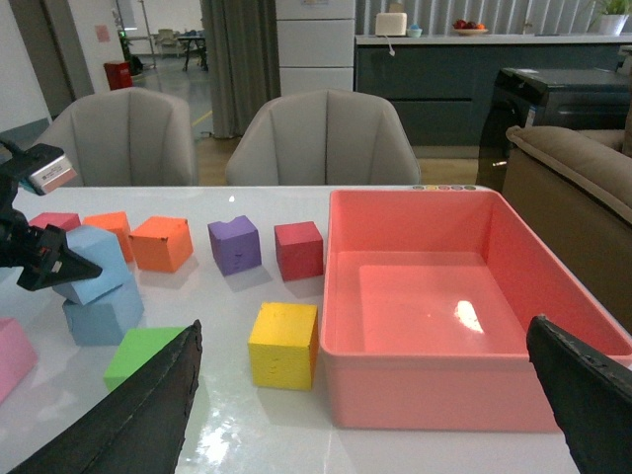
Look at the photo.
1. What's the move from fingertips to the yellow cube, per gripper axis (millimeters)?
38 mm to the left, then 200 mm down, then 196 mm forward.
